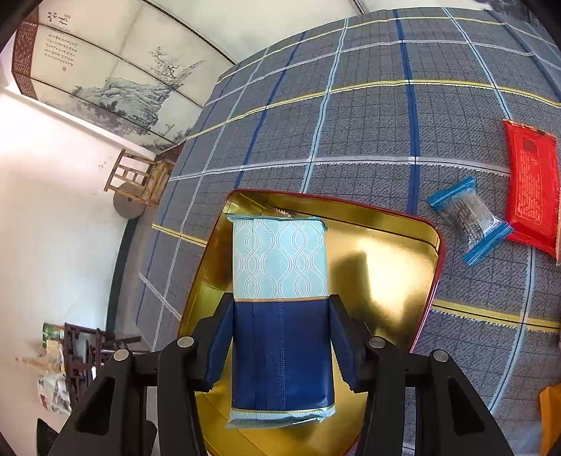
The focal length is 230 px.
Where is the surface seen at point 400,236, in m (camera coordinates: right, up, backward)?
(0.086, -0.005, -0.146)

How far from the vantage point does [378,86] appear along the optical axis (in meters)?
0.200

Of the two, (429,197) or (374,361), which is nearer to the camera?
(374,361)

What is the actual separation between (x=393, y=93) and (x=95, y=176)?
310.7 cm

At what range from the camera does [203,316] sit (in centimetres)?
20.2

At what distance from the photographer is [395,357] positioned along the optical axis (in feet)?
0.209

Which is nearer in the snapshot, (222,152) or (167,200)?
(222,152)

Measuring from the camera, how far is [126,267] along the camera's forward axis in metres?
2.454

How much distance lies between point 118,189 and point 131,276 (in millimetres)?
1208

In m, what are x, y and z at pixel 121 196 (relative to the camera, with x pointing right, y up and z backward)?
(-1.961, 0.416, -2.263)

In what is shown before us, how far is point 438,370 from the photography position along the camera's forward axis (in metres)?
0.053

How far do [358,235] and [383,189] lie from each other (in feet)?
0.143

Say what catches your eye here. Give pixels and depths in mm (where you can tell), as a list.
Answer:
- tin (389, 267): 144 mm
- red packet (532, 190)

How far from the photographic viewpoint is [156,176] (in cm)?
164.3

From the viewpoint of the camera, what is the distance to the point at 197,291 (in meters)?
0.194

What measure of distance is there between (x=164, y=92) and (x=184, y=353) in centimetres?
132.7

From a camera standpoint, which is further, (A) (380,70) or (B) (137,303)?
(B) (137,303)

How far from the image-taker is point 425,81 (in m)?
0.165
